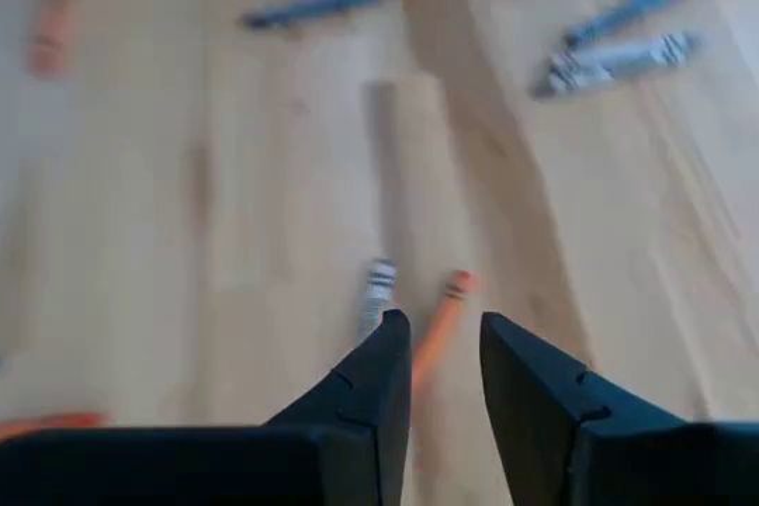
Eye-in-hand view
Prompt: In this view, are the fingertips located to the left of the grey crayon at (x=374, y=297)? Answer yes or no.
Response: no

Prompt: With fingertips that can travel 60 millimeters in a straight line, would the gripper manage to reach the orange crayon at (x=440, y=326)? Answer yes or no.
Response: no

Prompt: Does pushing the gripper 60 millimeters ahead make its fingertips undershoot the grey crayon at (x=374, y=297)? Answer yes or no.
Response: yes

